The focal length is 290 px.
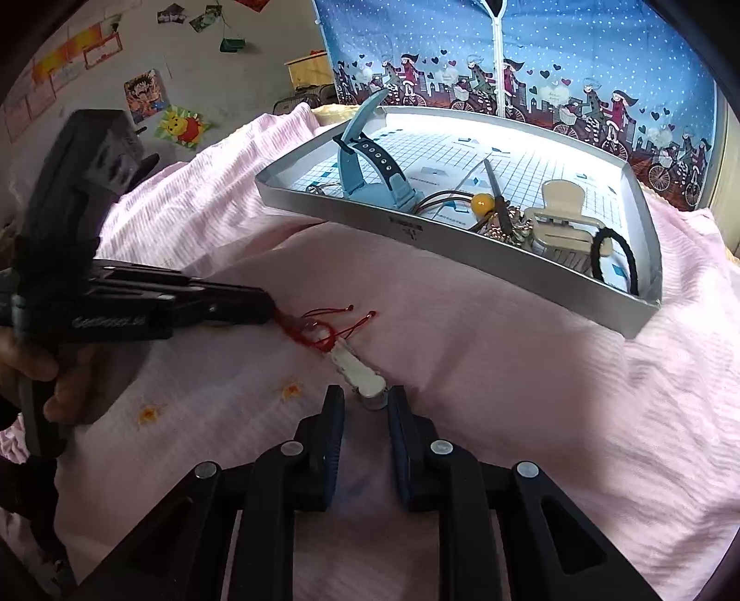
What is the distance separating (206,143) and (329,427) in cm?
232.1

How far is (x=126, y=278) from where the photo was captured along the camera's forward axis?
0.408ft

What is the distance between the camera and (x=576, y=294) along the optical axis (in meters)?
0.124

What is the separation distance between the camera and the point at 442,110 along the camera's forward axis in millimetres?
294

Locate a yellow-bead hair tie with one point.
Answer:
(484,202)

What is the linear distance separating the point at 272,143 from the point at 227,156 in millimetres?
85

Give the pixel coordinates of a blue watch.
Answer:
(370, 176)

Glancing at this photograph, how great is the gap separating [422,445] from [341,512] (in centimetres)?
4.4

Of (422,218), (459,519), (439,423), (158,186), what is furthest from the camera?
(158,186)

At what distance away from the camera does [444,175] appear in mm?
236

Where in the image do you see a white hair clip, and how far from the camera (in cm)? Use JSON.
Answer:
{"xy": [356, 365], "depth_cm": 13.2}

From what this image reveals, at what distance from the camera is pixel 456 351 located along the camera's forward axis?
0.132 metres

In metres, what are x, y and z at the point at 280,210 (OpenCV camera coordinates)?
(-0.082, -0.109, 0.252)

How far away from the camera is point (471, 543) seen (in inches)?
1.68

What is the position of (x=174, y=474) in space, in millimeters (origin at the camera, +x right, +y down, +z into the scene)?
(-82, 65, 88)

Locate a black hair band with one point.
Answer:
(618,259)

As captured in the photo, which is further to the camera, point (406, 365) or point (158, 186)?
point (158, 186)

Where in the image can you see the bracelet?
(324,331)

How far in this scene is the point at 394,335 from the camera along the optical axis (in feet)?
0.475

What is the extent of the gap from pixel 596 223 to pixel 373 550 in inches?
8.50

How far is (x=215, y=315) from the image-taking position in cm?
13.1

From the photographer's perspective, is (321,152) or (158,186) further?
(158,186)
